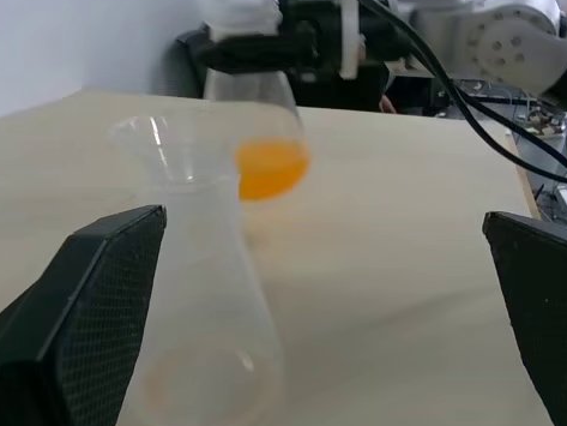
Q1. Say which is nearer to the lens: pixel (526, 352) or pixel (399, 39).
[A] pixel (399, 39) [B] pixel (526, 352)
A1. B

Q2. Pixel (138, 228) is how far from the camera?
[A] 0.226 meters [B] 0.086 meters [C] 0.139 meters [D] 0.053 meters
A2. B

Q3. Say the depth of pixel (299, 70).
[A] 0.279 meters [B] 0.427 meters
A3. A

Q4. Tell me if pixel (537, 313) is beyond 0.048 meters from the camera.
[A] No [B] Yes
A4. B

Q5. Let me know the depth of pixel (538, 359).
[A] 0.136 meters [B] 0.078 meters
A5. B

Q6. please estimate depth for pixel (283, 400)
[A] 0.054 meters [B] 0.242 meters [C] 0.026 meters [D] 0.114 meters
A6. B

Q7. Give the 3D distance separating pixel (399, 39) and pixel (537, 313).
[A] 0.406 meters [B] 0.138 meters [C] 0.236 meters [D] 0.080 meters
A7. C

